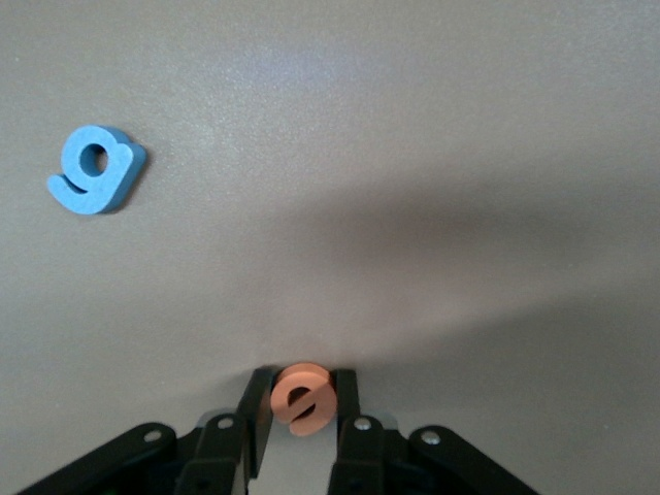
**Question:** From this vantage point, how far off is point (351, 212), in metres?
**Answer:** It's 0.145 metres away.

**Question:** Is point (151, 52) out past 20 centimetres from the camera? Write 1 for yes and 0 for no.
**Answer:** 0

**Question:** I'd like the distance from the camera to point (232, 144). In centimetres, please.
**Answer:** 14.4 centimetres from the camera.

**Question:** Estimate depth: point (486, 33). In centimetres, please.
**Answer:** Somewhere near 13.1 centimetres.

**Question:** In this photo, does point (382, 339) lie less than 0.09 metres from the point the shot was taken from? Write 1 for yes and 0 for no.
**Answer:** 0

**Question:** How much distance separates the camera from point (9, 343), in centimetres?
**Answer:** The camera is 16.7 centimetres from point (9, 343).

